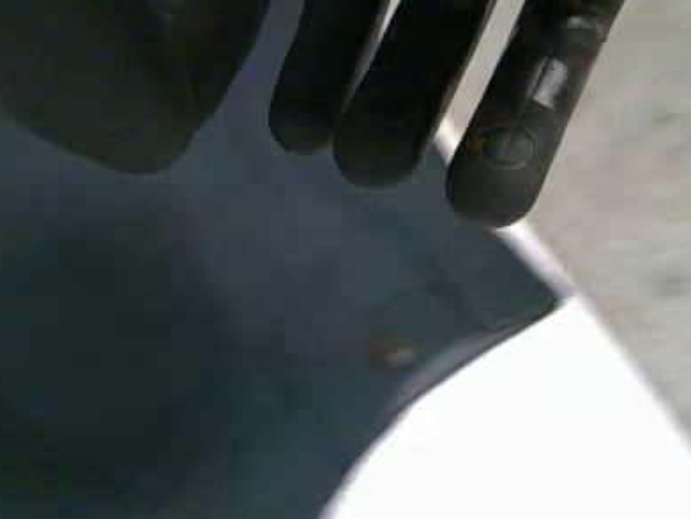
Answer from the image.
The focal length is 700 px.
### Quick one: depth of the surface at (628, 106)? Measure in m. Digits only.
0.621

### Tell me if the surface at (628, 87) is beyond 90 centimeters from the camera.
No.

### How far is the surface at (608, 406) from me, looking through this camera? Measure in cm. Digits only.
53.9

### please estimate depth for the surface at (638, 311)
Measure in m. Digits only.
0.635

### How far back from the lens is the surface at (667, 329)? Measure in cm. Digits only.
62.6

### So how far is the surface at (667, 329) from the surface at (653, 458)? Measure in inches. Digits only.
5.1

